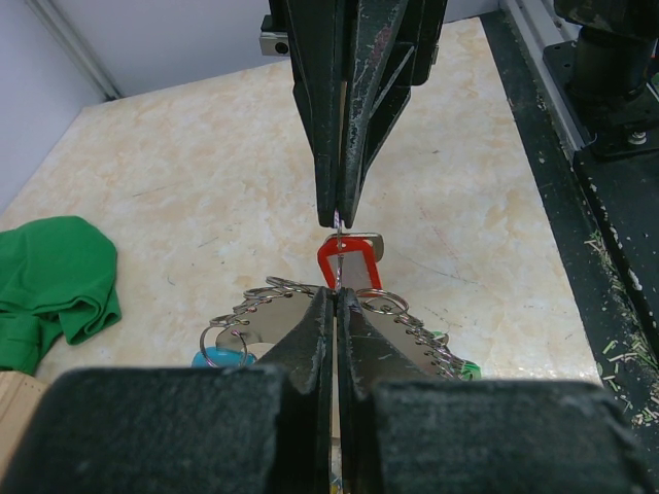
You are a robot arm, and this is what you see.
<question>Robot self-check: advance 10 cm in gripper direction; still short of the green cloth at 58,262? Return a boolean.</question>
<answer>true</answer>
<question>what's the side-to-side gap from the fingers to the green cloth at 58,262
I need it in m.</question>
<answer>0.302 left</answer>
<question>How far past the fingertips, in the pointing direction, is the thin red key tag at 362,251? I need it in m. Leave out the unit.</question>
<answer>0.016</answer>
